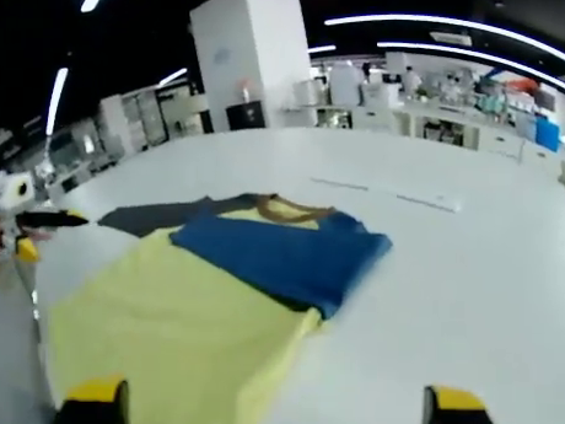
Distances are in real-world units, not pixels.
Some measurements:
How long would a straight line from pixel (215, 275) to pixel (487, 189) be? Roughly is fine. 58 centimeters
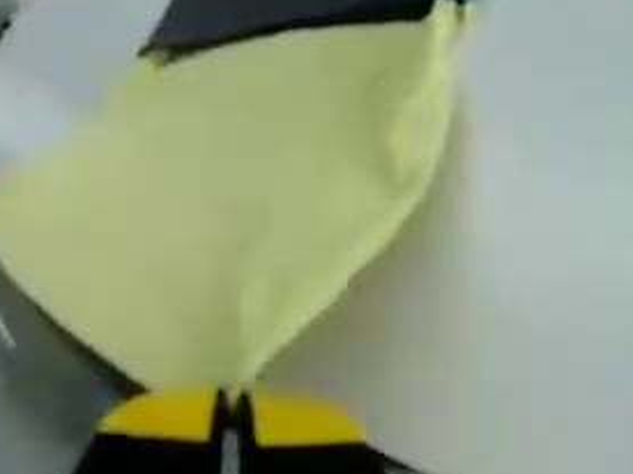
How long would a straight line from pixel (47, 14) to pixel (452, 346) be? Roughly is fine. 127 centimeters
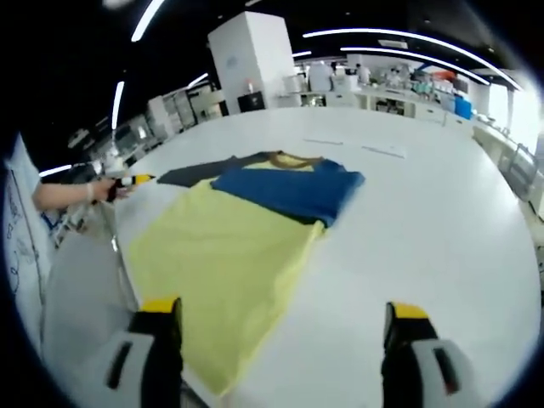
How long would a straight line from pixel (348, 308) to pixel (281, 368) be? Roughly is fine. 9 centimeters
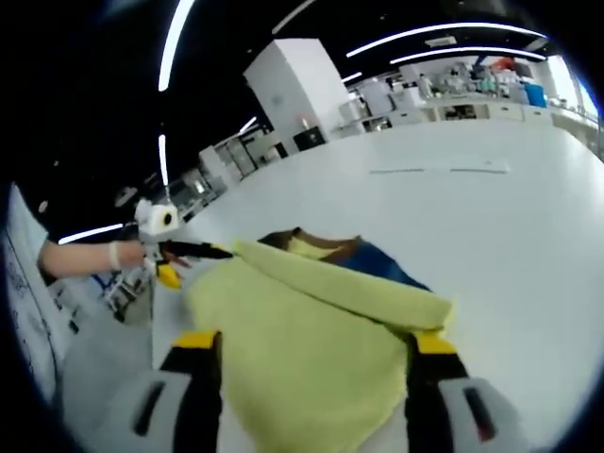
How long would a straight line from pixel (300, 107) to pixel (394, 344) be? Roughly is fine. 303 centimeters
